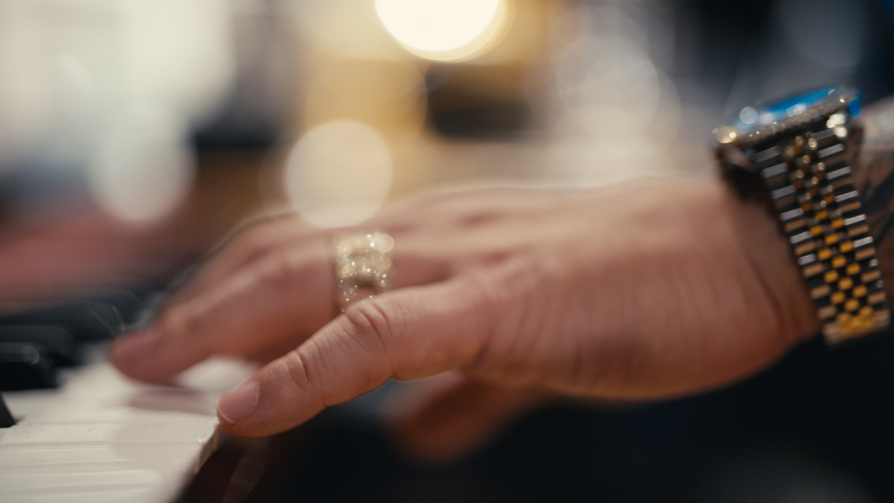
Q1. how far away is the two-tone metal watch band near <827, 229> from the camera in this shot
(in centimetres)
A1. It's 14.3 centimetres away.

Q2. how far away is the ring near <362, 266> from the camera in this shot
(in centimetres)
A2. It's 16.8 centimetres away.

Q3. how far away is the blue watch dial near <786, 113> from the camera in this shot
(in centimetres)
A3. It's 15.2 centimetres away.

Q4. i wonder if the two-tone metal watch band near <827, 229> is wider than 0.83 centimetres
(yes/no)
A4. yes

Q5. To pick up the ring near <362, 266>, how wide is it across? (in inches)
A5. Around 0.9 inches, I'd say.

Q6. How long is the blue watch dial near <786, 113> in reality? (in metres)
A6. 0.037 metres, roughly.

